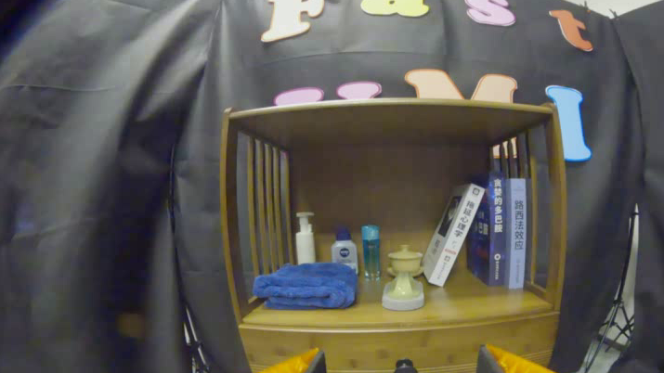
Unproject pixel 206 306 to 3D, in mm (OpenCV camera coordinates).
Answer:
(-413, 396, 826)

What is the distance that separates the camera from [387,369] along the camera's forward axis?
15.47 inches

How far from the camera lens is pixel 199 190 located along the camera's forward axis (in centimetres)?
87.0

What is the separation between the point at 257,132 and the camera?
1.969 feet

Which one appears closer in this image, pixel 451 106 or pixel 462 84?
pixel 451 106

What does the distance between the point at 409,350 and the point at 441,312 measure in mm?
94

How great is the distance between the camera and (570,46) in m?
0.789

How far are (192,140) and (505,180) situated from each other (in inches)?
34.48

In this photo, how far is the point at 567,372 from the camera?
0.742 m

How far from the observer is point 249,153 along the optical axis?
59.8 cm

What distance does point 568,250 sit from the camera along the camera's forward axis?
735 mm

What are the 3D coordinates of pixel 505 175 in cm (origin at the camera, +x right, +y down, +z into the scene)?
(35.5, -3.7, 56.1)

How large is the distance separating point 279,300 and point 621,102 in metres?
1.336

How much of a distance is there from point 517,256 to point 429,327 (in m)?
0.266

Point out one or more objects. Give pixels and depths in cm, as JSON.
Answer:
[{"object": "cream incense burner", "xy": [404, 279], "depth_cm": 50.0}, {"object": "dark round knob", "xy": [405, 372], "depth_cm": 36.1}, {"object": "folded blue towel", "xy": [305, 286], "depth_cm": 50.3}, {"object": "countertop", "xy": [452, 304], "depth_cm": 46.3}, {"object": "light stand", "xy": [615, 318], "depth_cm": 75.6}, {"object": "white pump bottle", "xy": [305, 239], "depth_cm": 73.2}]

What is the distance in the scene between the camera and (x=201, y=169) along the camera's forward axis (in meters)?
0.880

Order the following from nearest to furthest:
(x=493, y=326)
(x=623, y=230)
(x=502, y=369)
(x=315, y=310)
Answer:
(x=502, y=369)
(x=493, y=326)
(x=315, y=310)
(x=623, y=230)

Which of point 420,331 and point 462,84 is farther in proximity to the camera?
point 462,84
